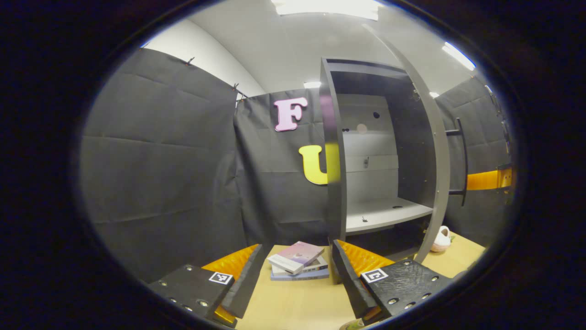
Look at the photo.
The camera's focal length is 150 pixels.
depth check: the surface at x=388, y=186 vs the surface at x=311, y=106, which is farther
The surface at x=311, y=106
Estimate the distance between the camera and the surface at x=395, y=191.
641 millimetres
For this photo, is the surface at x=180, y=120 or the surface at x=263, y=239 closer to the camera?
The surface at x=180, y=120
